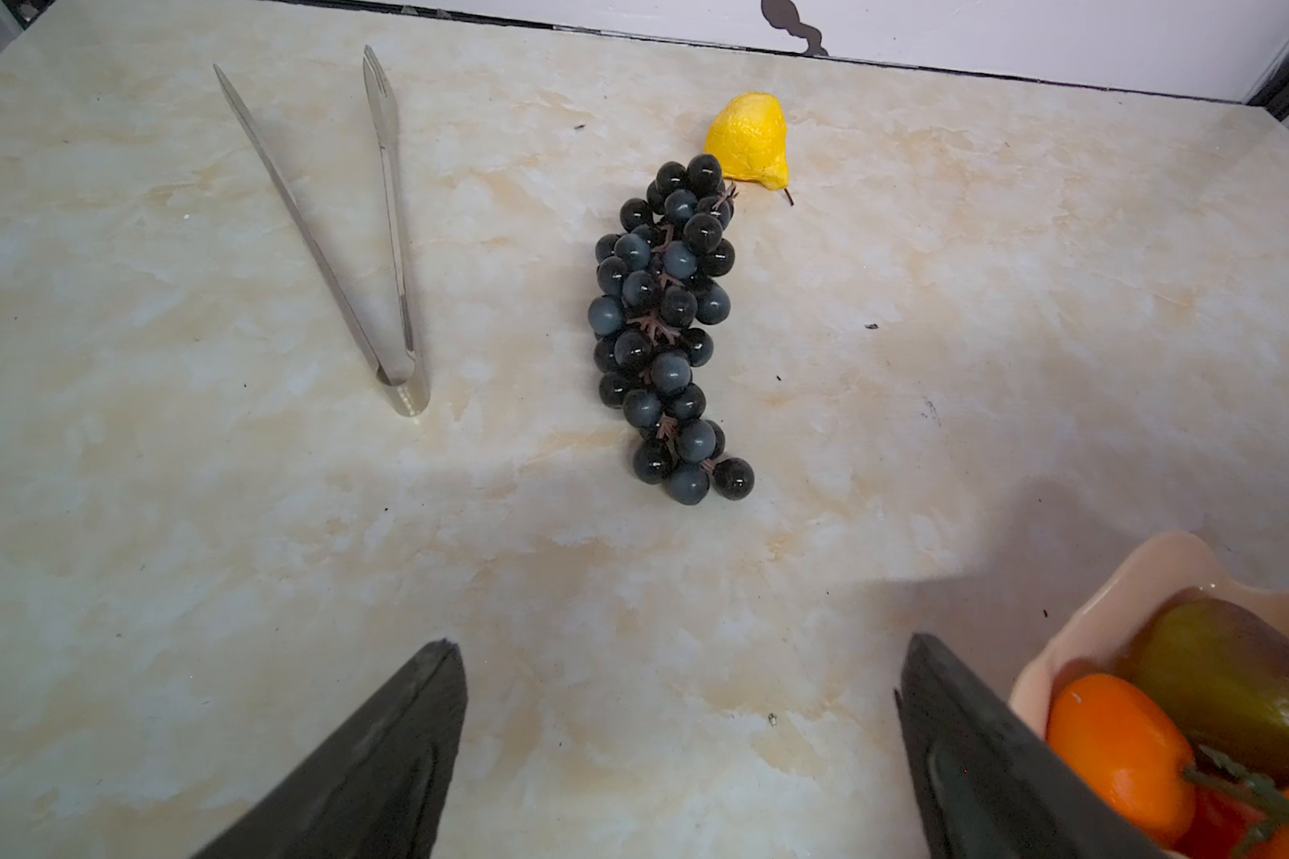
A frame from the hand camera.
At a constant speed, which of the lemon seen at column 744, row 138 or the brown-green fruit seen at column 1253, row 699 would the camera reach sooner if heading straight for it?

the brown-green fruit

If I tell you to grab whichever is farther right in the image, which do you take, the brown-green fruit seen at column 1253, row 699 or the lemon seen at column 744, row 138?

the brown-green fruit

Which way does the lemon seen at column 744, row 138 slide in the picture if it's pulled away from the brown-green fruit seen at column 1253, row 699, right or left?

left

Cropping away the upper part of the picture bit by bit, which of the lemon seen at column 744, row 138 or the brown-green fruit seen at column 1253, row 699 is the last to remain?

the brown-green fruit

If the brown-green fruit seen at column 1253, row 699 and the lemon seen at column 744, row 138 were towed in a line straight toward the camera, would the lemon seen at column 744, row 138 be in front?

no

